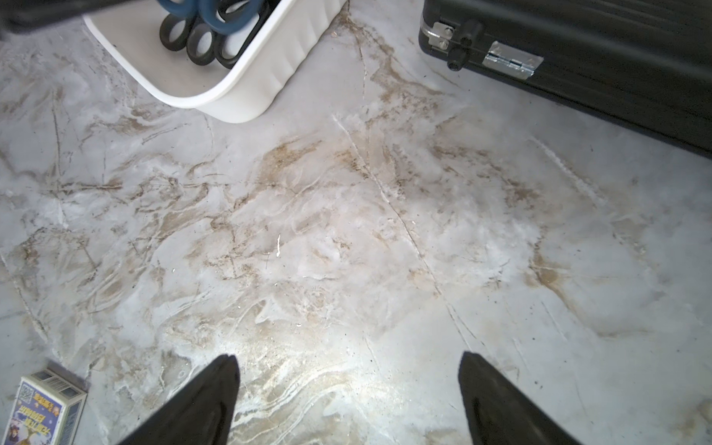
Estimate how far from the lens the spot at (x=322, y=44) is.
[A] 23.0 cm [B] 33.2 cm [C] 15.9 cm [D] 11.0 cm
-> [A]
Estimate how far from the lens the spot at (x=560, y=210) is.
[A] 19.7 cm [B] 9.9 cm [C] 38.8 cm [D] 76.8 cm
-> [A]
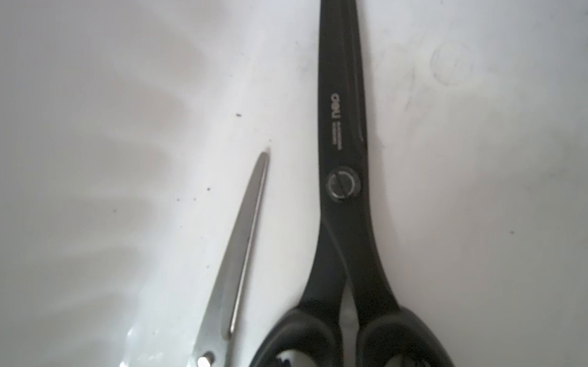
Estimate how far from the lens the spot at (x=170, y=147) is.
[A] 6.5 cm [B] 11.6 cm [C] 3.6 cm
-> [B]
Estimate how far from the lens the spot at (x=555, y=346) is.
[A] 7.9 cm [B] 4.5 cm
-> [A]
